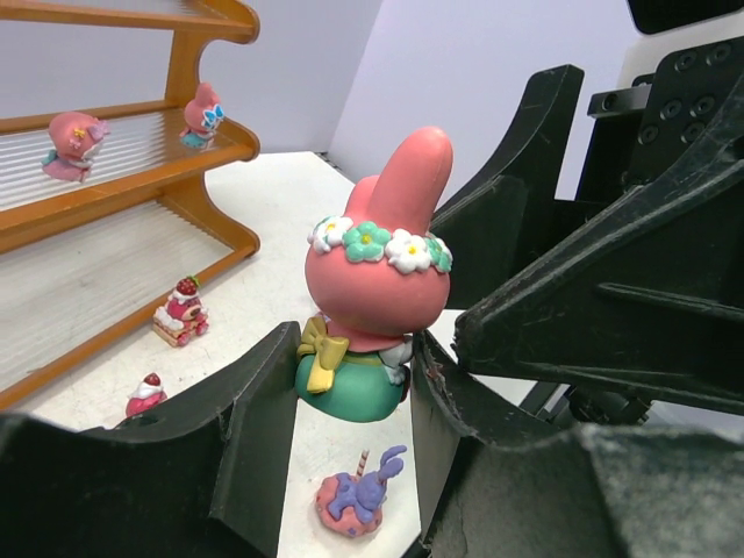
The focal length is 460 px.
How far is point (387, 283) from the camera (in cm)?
11.1
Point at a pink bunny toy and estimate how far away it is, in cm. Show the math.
Position in the image: (376, 266)
Opposite edges: (365, 421), (386, 165)
Span in pixels = sqrt((386 - 365)^2 + (421 - 165)^2) = 257 px
Real span ≈ 6.8 cm
Depth = focal length * real span / span in pixels = 460 * 6.8 / 257 = 12.2 cm
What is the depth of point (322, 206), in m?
0.887
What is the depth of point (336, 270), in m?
0.113
